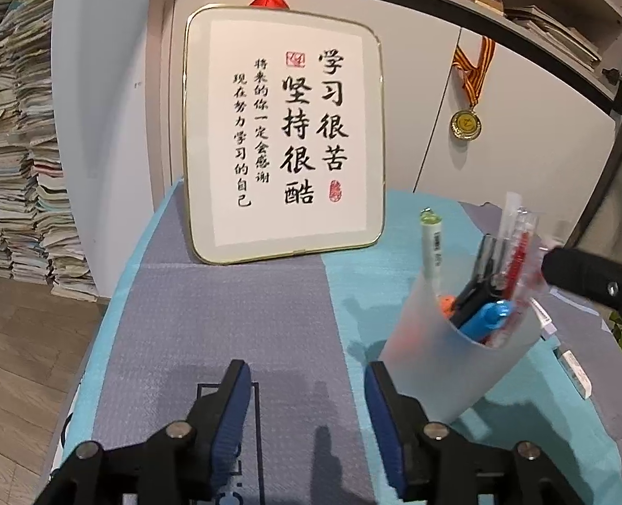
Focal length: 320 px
- Estimate the camera's range to the hanging medal at 465,123.
A) 1.329 metres
B) 0.848 metres
C) 0.540 metres
- C) 0.540 metres
- Which has the larger distance to the camera, the framed calligraphy sign at 284,141 or pixel 259,362?
A) the framed calligraphy sign at 284,141
B) pixel 259,362
- A) the framed calligraphy sign at 284,141
- Checking: how far is pixel 312,398 from my camera right now?
A) 0.186 metres
B) 0.098 metres
- A) 0.186 metres
- What's the z-distance of pixel 295,408 from the camera?
A) 0.179 metres
B) 0.356 metres
C) 0.090 metres
D) 0.045 metres
- A) 0.179 metres
- Pixel 261,339 nearer to the lens than pixel 170,401?
A) No
B) Yes
- A) No
